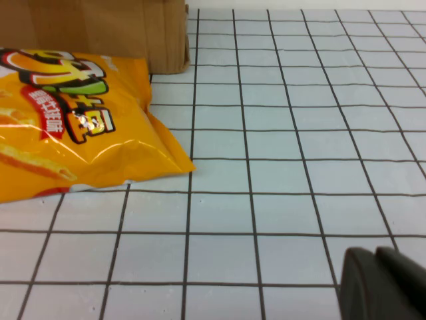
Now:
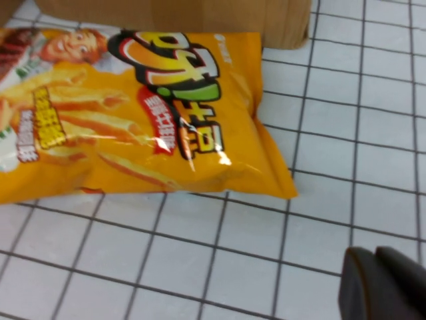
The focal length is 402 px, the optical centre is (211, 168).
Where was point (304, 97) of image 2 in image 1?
[194, 105]
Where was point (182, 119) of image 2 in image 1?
[68, 105]
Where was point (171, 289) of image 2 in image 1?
[73, 278]
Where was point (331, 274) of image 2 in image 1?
[241, 234]
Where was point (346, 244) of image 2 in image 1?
[248, 208]
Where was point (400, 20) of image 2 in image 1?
[267, 46]
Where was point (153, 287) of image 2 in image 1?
[52, 280]
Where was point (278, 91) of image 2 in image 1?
[169, 102]
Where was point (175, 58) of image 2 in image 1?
[60, 64]
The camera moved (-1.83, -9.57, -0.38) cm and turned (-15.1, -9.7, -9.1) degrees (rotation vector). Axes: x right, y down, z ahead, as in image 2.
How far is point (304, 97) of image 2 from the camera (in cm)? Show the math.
Same point in image 1: (194, 105)
Lens distortion: small
Corrected for the turn = (194, 105) rotated by (15.1, 9.7, 9.1) degrees = (284, -8)
Disparity in y = -8 - 97 = -105 px
Pixels from centre = -8 - 168 = -176 px
Depth = (focal length · move down - pixels from centre · move ahead) / disparity = (402 · (-9.57) - (-176) · (-0.38)) / (-105) = (-3847.14 - 66.88) / (-105) = -3914.02 / (-105) = 37.3 cm
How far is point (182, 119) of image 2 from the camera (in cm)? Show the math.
Same point in image 1: (68, 105)
Lens distortion: small
Corrected for the turn = (68, 105) rotated by (15.1, 9.7, 9.1) degrees = (153, -23)
Disparity in y = -23 - 119 = -142 px
Pixels from centre = -23 - 168 = -191 px
Depth = (focal length · move down - pixels from centre · move ahead) / disparity = (402 · (-9.57) - (-191) · (-0.38)) / (-142) = (-3847.14 - 72.58) / (-142) = -3919.72 / (-142) = 27.6 cm
